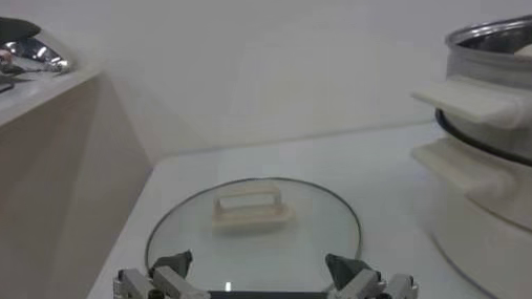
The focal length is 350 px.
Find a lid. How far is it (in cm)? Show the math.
Location: (260, 227)
Edges: (151, 235), (360, 235)
Size in pixels = 360 − 151 = 209 px
Real size ≈ 28.3 cm
Depth = focal length × real size ÷ size in pixels = 350 × 28.3 ÷ 209 = 47.4 cm
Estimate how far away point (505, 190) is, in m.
0.264
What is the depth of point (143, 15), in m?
0.611
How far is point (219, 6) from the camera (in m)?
0.604
